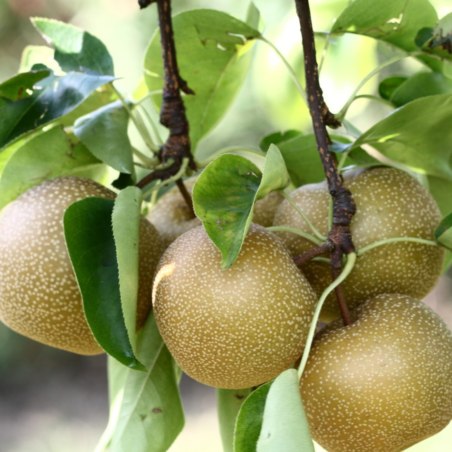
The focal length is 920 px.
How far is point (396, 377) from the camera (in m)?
0.39
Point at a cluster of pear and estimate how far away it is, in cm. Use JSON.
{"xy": [263, 302], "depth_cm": 38.1}
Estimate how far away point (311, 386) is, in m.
0.40
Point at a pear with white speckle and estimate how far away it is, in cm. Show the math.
Location: (49, 267)
Opposite edges: (45, 182), (57, 347)
Span in the image = sqrt((57 - 45)**2 + (347 - 182)**2) = 165 px
Actual span ~ 7.6 cm
Distance from the camera = focal length * actual span / span in the image = 920 * 7.6 / 165 = 42.4 cm
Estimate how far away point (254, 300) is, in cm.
38.0
